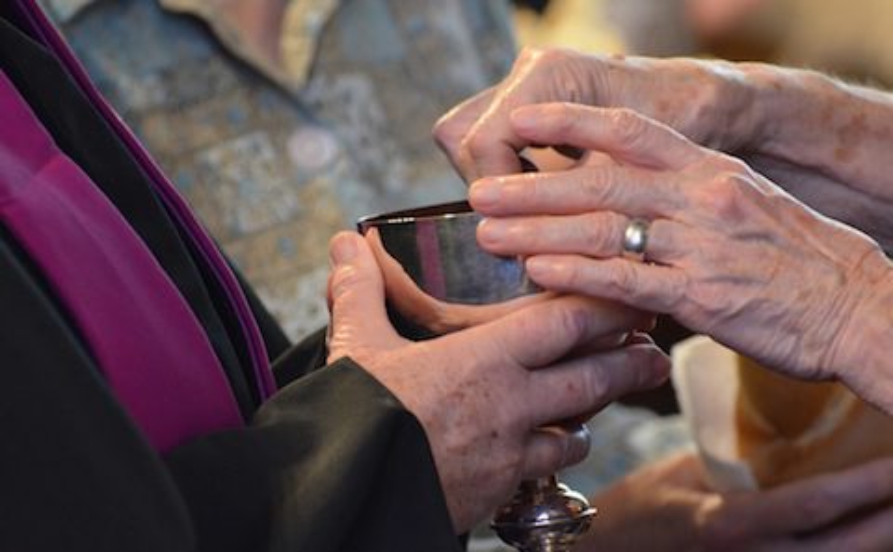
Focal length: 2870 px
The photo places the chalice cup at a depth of 1113 millimeters.
